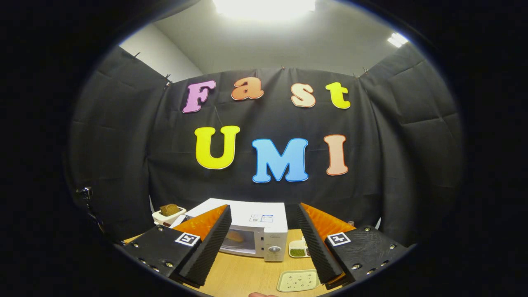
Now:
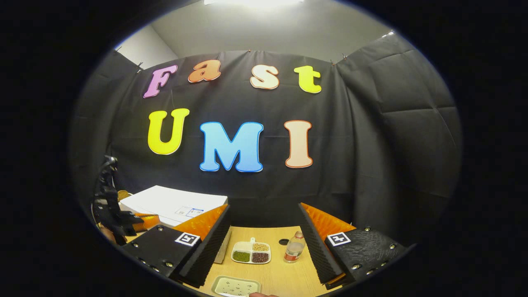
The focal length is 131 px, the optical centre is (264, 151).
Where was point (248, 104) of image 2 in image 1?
[292, 122]
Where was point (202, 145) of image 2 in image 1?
[255, 160]
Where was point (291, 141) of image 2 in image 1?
[330, 153]
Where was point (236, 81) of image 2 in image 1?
[278, 100]
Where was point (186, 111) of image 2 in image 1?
[237, 128]
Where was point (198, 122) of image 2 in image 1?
[249, 139]
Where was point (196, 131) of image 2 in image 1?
[246, 147]
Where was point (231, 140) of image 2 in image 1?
[281, 154]
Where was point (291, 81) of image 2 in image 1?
[324, 98]
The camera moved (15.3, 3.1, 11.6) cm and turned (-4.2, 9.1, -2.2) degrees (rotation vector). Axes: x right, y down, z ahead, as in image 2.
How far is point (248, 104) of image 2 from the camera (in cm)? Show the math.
In image 1: (292, 122)
Lens distortion: too large to triangulate
Depth by eye ~ 68.7 cm
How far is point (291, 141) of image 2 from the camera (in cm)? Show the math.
In image 1: (330, 153)
Lens distortion: too large to triangulate
Depth by eye ~ 71.2 cm
